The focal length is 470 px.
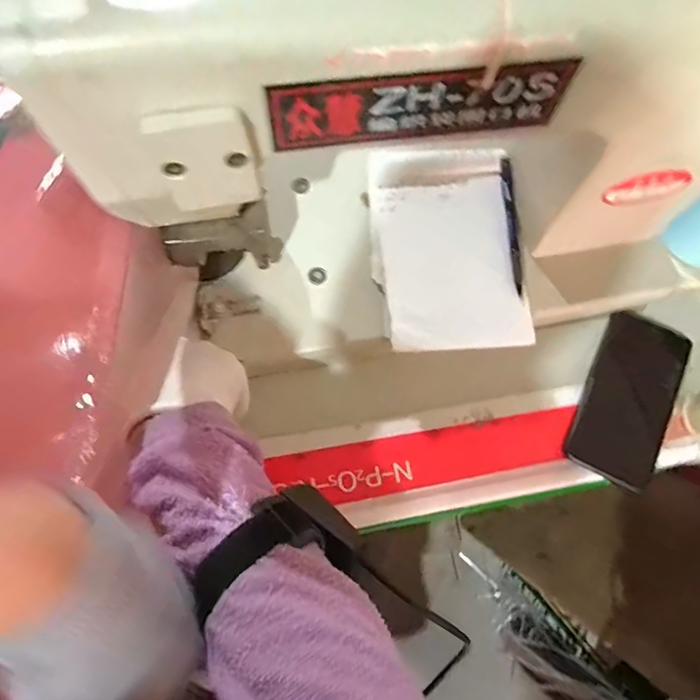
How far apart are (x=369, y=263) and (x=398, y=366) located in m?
0.101

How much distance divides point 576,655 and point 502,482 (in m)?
0.564

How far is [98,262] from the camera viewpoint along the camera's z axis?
0.310 meters

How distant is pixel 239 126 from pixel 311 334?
203 mm

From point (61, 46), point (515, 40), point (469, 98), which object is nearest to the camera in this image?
point (61, 46)

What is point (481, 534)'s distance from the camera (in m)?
1.020

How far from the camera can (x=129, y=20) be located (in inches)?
7.94

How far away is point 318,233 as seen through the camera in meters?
0.444

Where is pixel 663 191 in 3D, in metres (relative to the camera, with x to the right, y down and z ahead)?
(0.248, -0.125, 0.372)

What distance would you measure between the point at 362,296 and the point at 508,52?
0.741 ft

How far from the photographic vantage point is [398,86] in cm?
24.0

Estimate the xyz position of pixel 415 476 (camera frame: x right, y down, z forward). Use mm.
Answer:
(60, 114, 424)

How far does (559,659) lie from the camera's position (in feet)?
2.608

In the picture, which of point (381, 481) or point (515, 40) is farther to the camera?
point (381, 481)

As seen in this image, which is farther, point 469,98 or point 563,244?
point 563,244

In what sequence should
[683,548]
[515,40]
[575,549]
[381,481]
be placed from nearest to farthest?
[515,40] → [381,481] → [683,548] → [575,549]

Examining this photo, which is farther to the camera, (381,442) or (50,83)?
(381,442)

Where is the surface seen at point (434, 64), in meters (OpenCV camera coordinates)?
(0.042, -0.141, 0.232)

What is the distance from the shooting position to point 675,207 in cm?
40.6

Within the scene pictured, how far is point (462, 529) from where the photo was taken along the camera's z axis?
104.4cm

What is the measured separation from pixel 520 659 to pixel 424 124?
37.60 inches

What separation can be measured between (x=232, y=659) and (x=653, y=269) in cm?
45.6

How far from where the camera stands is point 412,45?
0.223 metres
